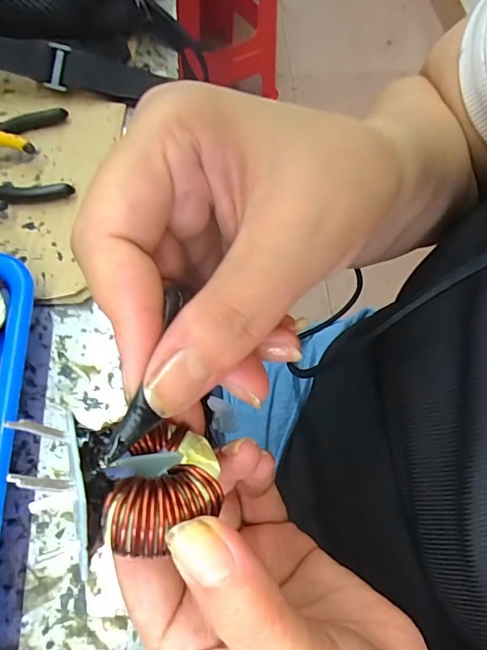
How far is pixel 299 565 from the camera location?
16.6 centimetres

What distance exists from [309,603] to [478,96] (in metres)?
0.256

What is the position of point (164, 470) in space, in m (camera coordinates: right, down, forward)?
(-0.022, 0.042, 0.119)

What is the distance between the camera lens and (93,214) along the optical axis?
11.4 centimetres

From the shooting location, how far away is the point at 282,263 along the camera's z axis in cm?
12.0

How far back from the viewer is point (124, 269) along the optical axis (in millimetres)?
113

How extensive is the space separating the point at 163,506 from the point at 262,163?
0.093 m

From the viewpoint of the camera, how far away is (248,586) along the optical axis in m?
0.101

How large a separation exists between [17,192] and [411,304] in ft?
0.872

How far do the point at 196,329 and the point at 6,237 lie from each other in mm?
251

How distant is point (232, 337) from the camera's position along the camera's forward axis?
0.115 metres

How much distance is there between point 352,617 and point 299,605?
0.061 feet

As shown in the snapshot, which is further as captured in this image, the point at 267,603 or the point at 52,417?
the point at 52,417

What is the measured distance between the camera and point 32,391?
0.257 meters

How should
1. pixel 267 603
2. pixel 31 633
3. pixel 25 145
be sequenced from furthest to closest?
pixel 25 145
pixel 31 633
pixel 267 603

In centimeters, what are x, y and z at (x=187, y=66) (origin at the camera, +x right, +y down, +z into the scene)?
(-5.4, -22.1, 43.5)

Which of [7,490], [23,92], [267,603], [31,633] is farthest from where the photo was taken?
[23,92]

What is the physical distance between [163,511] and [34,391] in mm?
183

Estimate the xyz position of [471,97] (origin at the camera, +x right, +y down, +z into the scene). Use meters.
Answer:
(0.116, -0.112, 0.261)

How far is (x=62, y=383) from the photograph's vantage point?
0.261 m

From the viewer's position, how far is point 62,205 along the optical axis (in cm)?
32.2

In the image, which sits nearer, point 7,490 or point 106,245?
point 106,245

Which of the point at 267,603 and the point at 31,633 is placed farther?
the point at 31,633
